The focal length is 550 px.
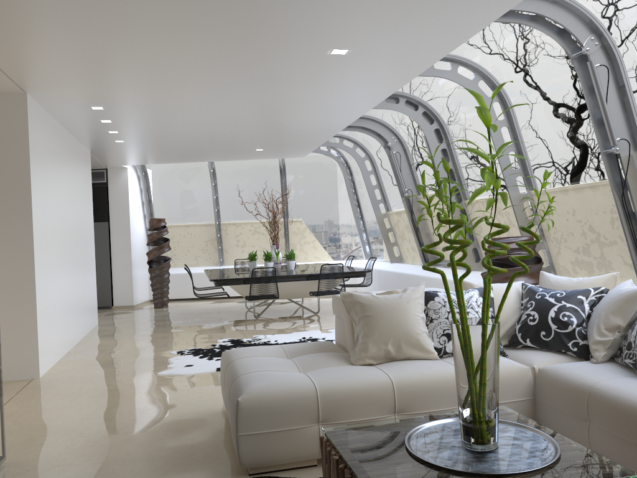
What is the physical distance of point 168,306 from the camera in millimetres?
11281

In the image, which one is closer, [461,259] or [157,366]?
[461,259]

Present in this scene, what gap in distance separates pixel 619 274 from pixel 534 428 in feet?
11.9

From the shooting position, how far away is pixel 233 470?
3165 millimetres

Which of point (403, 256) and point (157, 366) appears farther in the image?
point (403, 256)

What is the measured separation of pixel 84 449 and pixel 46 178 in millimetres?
3685

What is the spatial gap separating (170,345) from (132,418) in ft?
9.75

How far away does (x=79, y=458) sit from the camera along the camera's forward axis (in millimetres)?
3448

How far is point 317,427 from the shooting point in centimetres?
311

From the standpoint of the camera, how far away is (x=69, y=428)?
4.02m

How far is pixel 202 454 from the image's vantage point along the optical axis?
11.3 ft

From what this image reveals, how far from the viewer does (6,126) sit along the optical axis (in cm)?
556

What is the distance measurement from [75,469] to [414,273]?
6.66 m

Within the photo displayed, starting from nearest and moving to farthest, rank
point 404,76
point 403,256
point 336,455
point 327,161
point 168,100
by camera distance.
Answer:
point 336,455
point 404,76
point 168,100
point 403,256
point 327,161

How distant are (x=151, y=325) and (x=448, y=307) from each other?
20.8 feet

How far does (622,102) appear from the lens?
473 centimetres

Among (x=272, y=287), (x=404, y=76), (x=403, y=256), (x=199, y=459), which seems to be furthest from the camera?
(x=403, y=256)

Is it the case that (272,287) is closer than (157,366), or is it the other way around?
(157,366)

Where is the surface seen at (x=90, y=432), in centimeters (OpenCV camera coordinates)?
(-162, 137, 391)

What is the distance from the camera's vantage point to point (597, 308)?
3529 millimetres

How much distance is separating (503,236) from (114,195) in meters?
7.91

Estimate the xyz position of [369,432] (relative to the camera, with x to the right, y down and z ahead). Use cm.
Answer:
(23, 88, 251)

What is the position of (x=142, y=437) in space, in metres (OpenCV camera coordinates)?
(-1.20, 1.36, 3.78)
